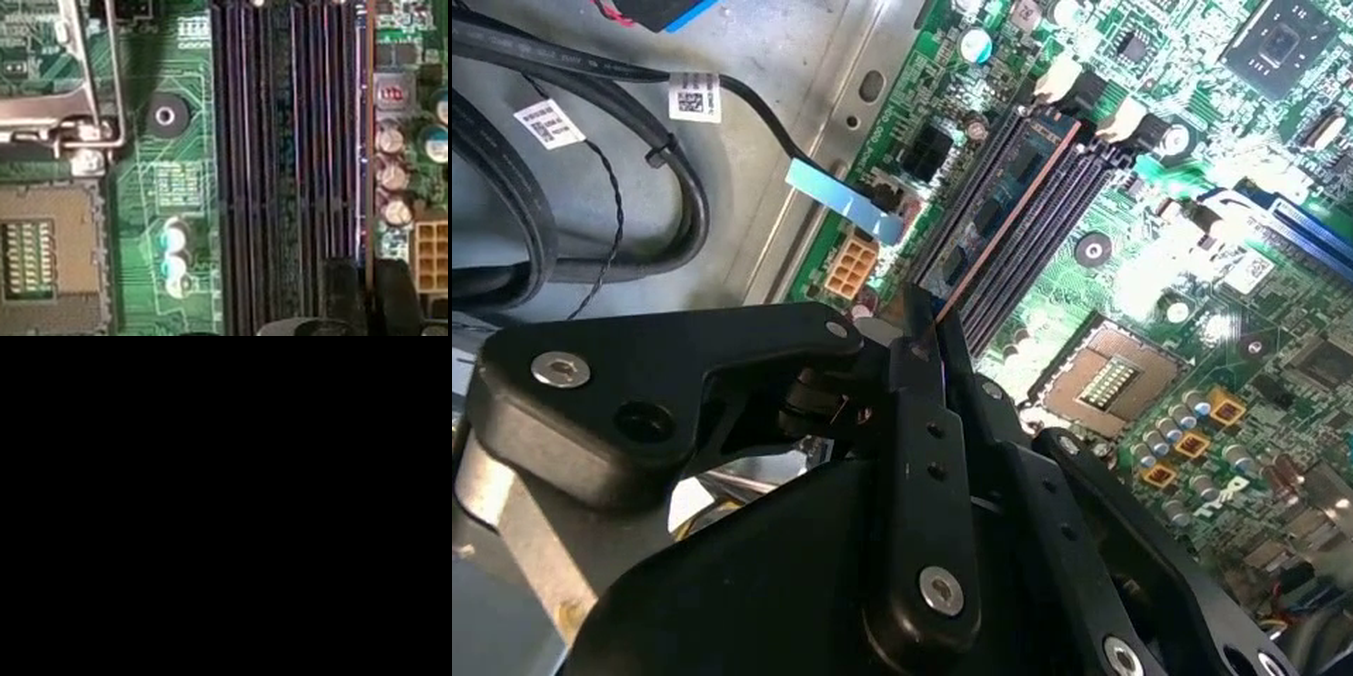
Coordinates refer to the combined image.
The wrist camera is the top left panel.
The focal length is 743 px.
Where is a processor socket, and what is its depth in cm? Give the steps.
Pixel: (23, 274)
Edge pixels: (28, 184), (33, 334)
Size in pixels = √((33 − 28)² + (334 − 184)²) = 150 px
Real size ≈ 4.0 cm
Depth = focal length × real size / size in pixels = 743 × 4.0 / 150 = 19.8 cm
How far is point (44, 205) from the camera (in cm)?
19.1
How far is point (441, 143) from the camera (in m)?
0.184
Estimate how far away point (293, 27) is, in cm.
18.3
